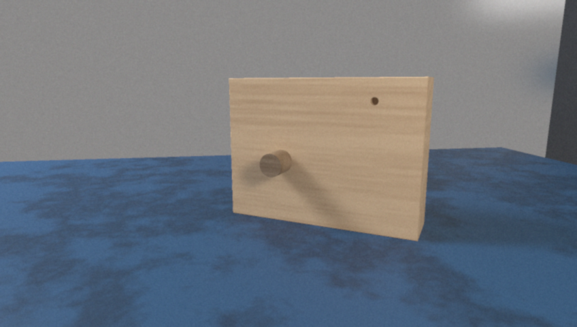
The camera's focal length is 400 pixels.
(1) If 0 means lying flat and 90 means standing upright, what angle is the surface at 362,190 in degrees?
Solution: 90°
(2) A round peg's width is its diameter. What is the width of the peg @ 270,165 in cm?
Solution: 2 cm
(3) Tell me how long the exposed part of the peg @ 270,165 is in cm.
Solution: 2 cm
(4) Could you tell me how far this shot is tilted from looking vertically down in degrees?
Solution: 78°
